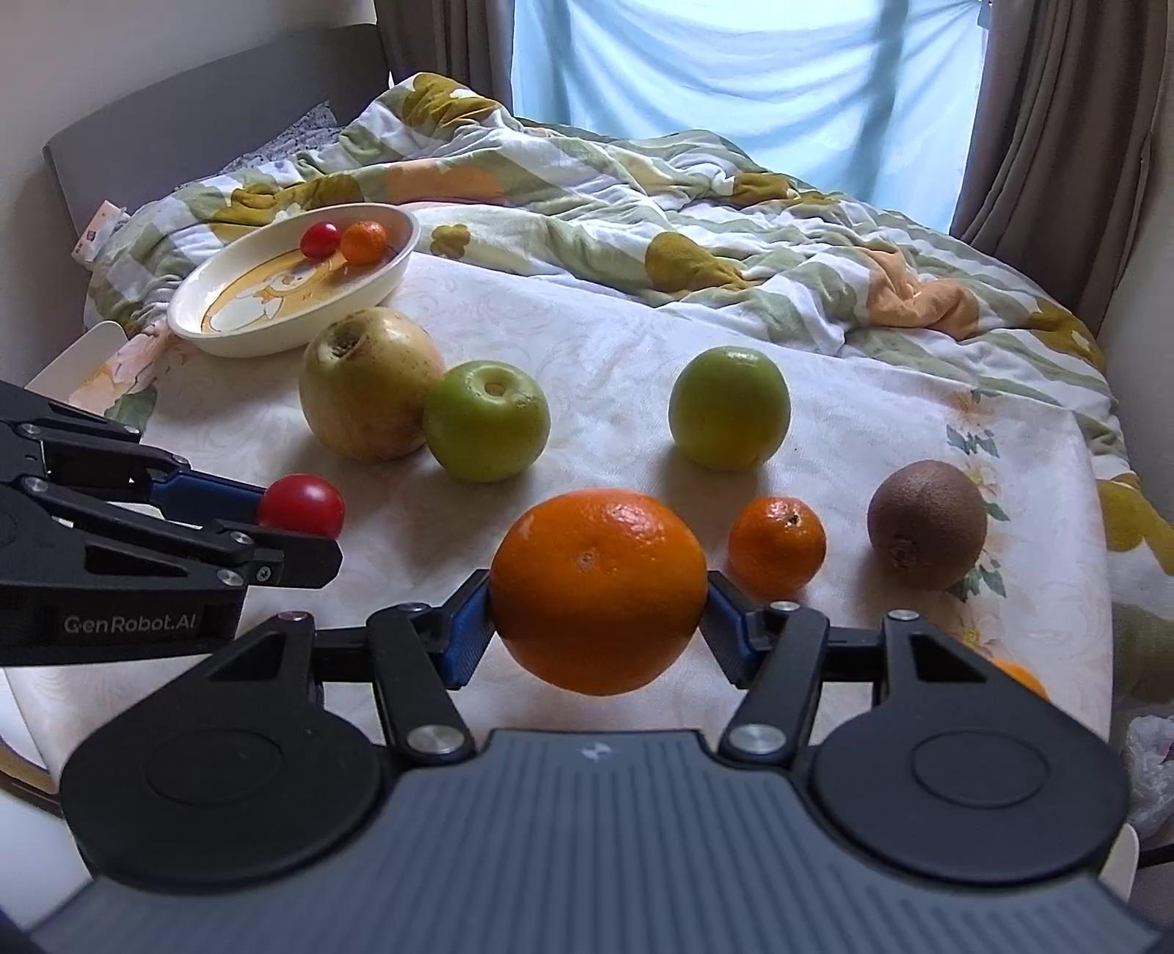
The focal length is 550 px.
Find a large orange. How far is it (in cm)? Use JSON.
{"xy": [596, 581], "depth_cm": 11.0}
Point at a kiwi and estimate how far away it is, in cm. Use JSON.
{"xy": [927, 514], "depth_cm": 17.5}
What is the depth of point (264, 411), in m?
0.258
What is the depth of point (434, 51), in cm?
118.8
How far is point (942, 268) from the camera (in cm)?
79.5
